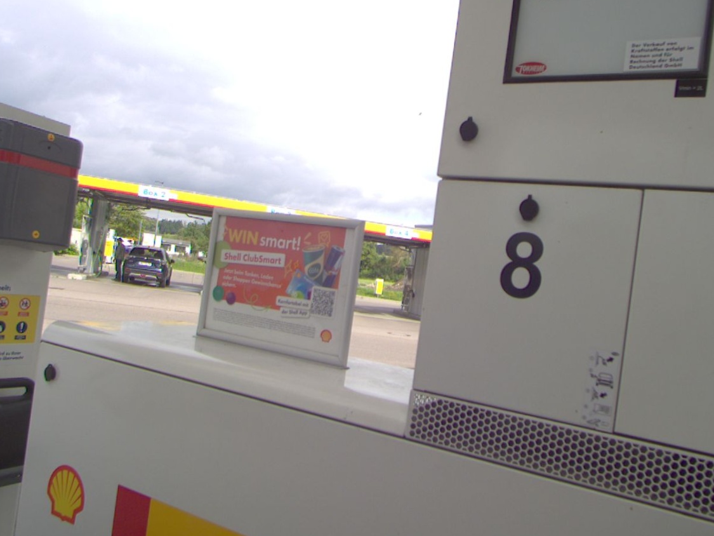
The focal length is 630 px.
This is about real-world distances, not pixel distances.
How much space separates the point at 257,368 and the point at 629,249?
1930 cm

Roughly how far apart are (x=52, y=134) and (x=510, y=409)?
8.10 metres

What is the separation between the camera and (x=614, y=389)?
14455 millimetres

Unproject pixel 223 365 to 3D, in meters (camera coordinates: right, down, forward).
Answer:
(-1.92, 1.35, 8.97)

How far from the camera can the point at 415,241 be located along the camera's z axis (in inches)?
1188

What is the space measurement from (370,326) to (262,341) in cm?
852

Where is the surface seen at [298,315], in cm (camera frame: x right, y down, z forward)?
(-205, 163, 2195)

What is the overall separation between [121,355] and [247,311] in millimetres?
11948

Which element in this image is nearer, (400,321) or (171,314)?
(171,314)

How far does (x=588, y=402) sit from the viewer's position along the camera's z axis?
34.1ft

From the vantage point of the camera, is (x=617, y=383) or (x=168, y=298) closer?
(x=617, y=383)

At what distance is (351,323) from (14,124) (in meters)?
20.4

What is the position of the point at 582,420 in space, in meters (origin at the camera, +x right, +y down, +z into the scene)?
(3.27, 2.12, 9.04)

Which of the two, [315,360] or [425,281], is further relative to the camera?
[425,281]

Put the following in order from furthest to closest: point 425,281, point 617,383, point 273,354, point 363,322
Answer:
point 425,281, point 363,322, point 617,383, point 273,354

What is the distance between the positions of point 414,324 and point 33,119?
23.0 meters

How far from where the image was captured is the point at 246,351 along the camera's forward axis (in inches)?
480

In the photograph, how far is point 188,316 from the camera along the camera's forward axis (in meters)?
16.6

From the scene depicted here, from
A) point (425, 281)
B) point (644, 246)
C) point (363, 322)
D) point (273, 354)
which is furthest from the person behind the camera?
point (425, 281)

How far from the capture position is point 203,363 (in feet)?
29.4

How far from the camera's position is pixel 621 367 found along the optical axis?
1940 centimetres

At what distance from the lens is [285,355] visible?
12294 millimetres

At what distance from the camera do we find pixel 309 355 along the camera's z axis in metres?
12.8
